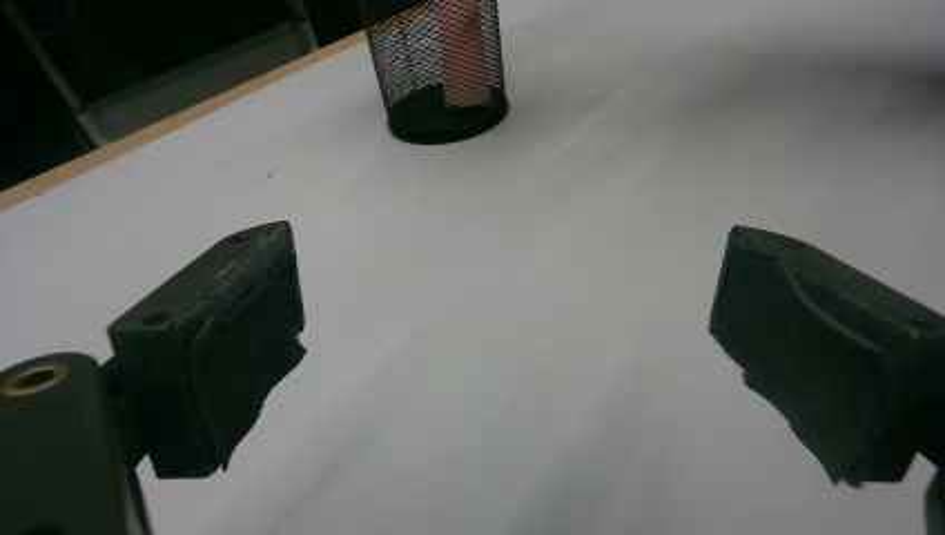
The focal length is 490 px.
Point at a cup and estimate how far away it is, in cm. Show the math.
Pixel: (417, 67)
Endpoints: (378, 74), (502, 62)
Size in the image = sqrt((502 - 378)**2 + (74 - 62)**2) = 125 px
True size ~ 7.9 cm
Depth = focal length * true size / size in the image = 490 * 7.9 / 125 = 31.0 cm
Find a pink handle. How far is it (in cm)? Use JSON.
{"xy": [466, 54], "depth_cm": 28.9}
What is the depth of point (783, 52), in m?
0.338
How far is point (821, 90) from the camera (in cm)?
29.1
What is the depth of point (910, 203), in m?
0.209
